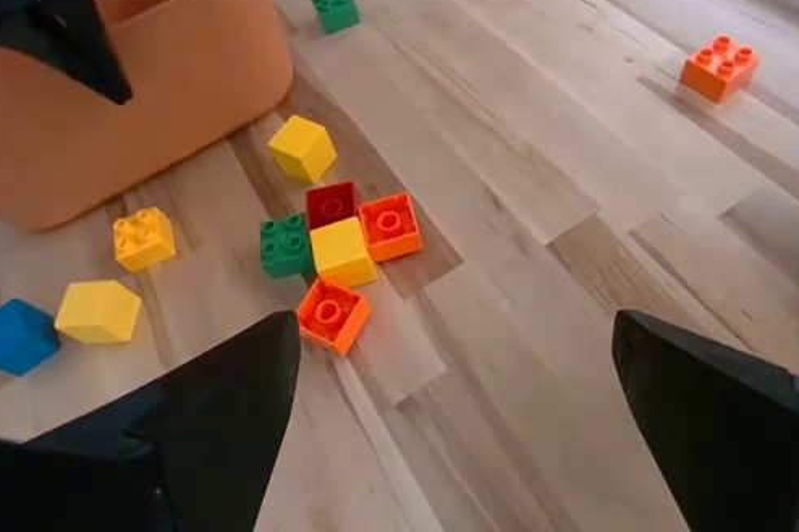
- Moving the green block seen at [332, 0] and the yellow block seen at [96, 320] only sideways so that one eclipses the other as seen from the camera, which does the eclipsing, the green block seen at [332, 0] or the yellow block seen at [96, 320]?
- the yellow block
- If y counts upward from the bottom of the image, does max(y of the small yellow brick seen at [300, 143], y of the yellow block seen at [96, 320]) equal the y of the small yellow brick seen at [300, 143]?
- yes
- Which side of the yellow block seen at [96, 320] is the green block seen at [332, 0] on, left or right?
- right
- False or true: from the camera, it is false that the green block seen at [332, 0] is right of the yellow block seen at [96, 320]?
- false
